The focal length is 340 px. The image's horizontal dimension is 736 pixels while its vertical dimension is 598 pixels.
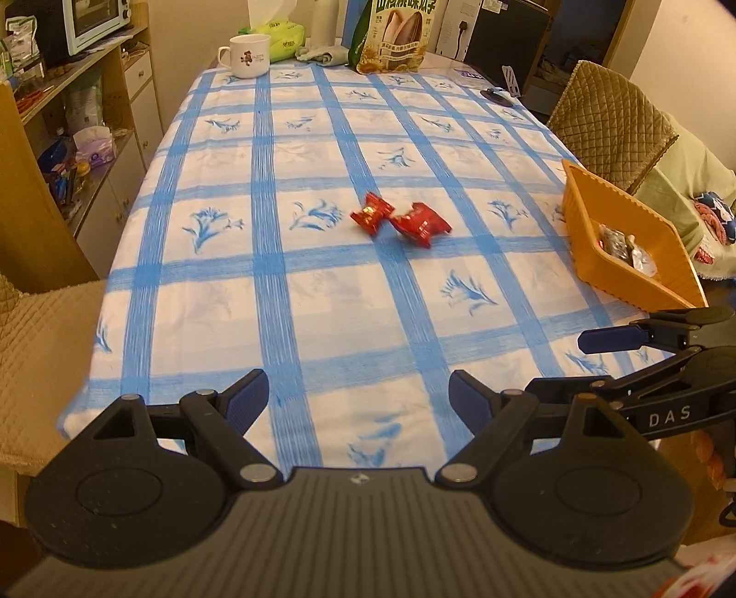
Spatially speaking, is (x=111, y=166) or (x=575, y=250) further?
(x=111, y=166)

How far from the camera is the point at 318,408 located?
0.782 feet

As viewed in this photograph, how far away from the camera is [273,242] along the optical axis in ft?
1.06

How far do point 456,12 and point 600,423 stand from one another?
1475mm

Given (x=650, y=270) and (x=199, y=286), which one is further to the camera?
(x=650, y=270)

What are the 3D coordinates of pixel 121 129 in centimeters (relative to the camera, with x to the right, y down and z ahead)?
(-87.0, -59.5, 93.6)

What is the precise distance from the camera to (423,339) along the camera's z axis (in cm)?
28.5

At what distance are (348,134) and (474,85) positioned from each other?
496mm

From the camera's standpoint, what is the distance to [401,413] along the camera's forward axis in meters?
0.24

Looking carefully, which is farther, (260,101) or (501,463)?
(260,101)

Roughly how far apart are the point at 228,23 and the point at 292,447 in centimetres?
149.2

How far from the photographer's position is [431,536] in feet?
0.14

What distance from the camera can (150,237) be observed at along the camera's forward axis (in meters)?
0.31

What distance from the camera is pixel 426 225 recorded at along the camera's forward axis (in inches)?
12.92

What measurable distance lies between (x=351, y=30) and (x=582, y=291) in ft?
2.49

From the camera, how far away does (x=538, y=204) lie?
44.3 centimetres

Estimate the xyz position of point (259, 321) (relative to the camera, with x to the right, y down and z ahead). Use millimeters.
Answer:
(-81, 25, 273)

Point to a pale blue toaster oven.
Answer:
[92, 20]
